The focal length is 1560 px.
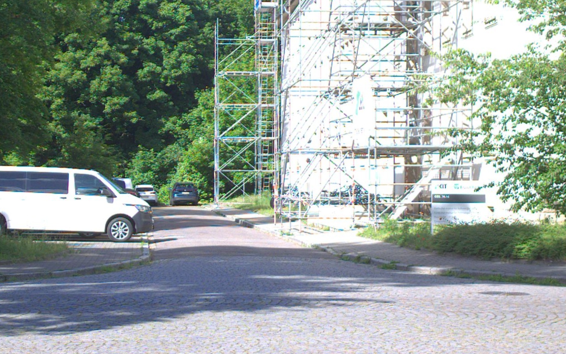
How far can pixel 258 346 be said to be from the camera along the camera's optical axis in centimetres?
1476

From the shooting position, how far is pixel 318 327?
16.6 meters

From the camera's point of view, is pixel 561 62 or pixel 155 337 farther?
pixel 561 62

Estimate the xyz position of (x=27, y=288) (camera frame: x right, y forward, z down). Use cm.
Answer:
(-370, 2244, 160)

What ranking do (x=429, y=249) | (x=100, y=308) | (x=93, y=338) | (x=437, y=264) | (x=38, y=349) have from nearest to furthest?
(x=38, y=349) < (x=93, y=338) < (x=100, y=308) < (x=437, y=264) < (x=429, y=249)

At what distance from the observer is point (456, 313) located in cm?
1846

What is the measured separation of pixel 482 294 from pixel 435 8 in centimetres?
2961

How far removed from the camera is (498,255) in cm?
3012

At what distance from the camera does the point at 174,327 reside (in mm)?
16330

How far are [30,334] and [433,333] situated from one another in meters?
4.15

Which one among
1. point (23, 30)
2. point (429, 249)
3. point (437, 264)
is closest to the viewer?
point (437, 264)

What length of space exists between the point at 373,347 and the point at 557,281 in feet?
39.8

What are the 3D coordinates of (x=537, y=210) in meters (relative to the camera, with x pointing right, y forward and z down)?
(5.15, 31.77, 0.67)

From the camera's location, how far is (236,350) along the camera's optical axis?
46.2 ft

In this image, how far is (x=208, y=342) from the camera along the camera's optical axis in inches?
588

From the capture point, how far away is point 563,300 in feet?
70.7

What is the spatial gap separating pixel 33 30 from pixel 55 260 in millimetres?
29427

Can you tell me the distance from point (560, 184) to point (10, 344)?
18.0 m

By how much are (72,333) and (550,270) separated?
45.8ft

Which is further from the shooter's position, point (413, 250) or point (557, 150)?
point (413, 250)

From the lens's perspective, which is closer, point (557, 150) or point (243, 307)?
point (243, 307)

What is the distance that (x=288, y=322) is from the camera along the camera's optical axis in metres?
17.0

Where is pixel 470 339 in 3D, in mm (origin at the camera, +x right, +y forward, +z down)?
(1886, 15783, 1626)
